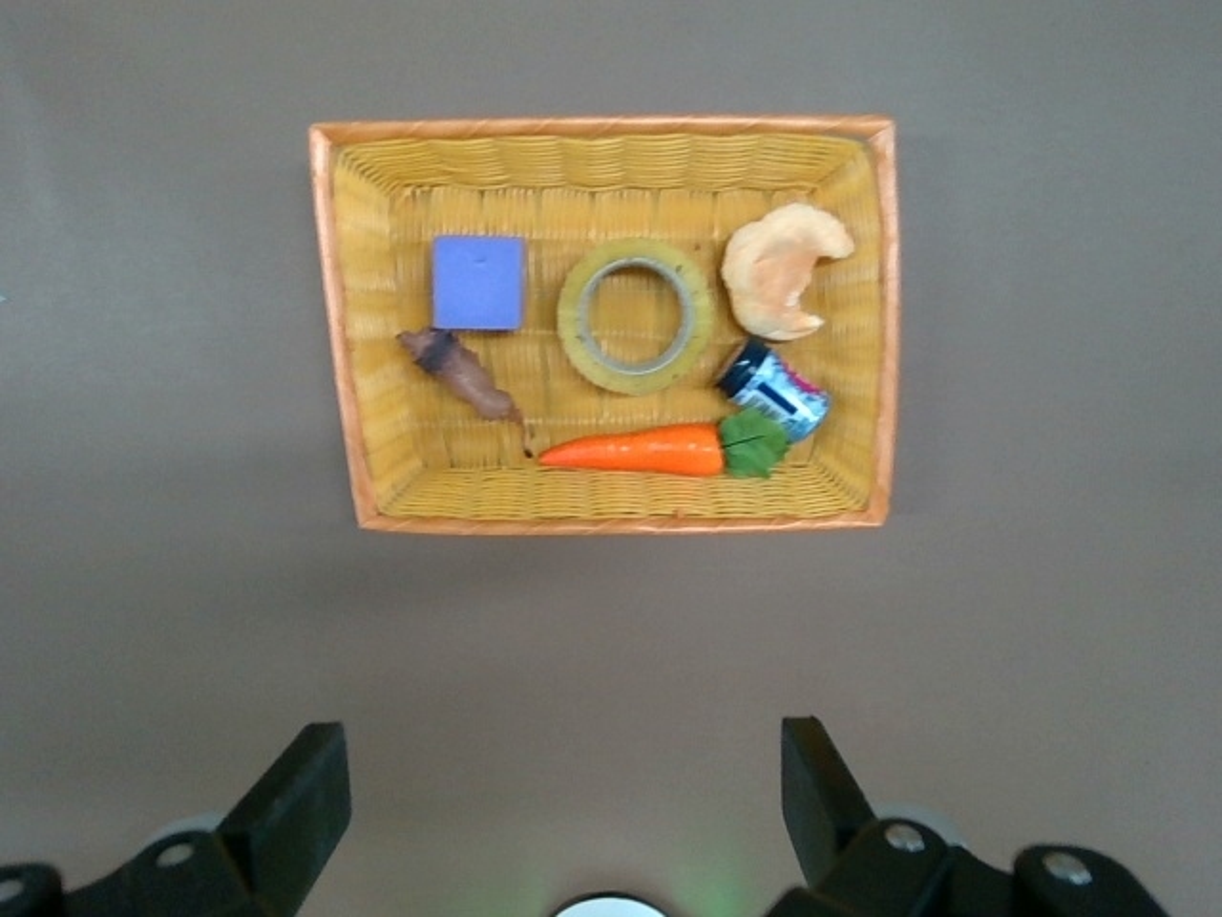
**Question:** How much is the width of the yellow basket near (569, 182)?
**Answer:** About 0.388 m

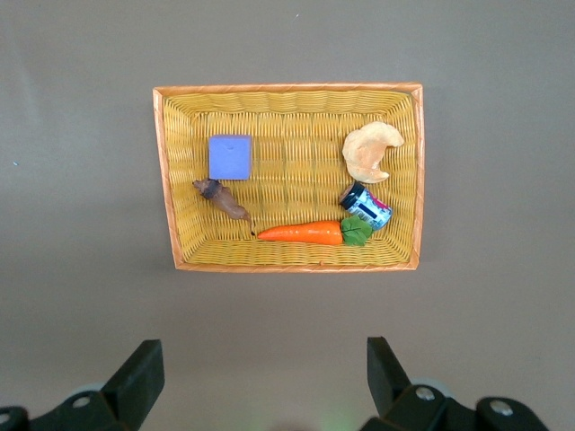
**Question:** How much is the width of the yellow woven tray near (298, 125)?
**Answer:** About 0.387 m

